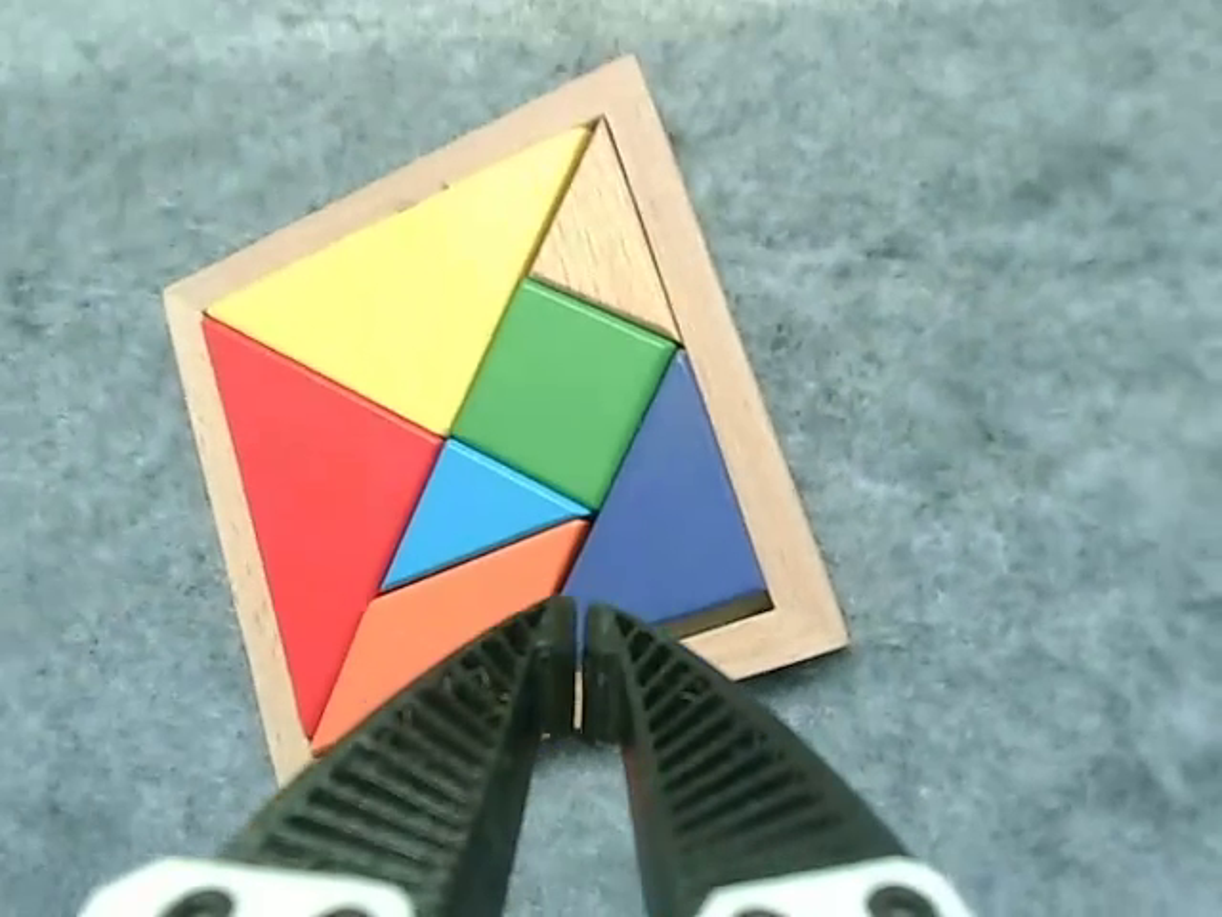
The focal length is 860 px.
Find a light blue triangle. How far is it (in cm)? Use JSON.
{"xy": [480, 505], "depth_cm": 17.0}
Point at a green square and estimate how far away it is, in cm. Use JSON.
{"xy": [564, 392], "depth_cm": 16.8}
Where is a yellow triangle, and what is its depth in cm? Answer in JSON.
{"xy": [392, 287], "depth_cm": 18.1}
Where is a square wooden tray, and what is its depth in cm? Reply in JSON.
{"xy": [736, 409], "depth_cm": 15.9}
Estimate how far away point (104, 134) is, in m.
0.218
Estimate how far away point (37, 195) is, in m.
0.223
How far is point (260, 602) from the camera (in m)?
0.184
